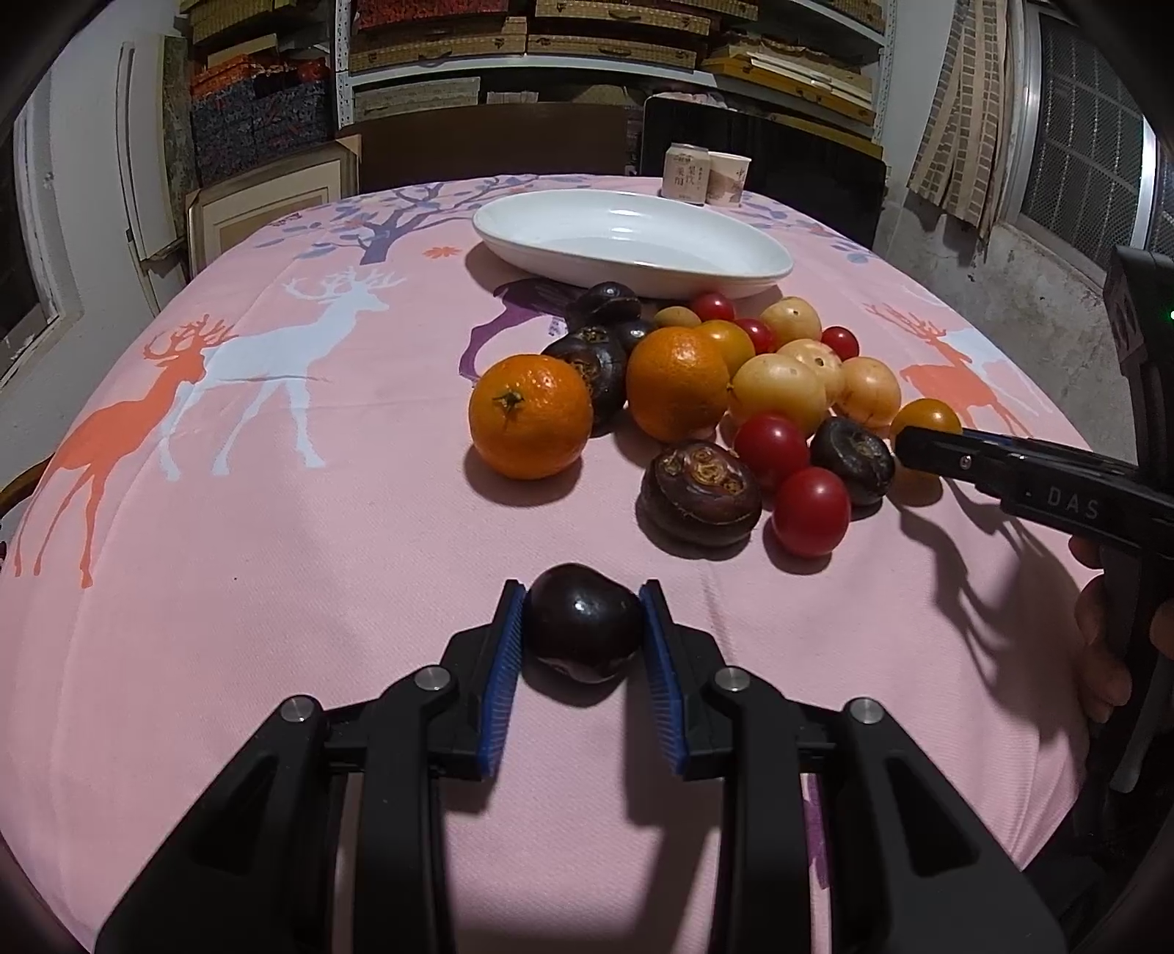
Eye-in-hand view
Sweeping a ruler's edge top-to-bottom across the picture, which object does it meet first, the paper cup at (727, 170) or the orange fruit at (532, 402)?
the paper cup
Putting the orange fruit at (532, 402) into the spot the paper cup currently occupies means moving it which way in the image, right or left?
right
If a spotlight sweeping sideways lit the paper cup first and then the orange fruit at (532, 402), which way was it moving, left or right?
left
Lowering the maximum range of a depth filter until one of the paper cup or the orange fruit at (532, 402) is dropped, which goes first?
the paper cup
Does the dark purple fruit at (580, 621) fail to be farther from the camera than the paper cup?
yes
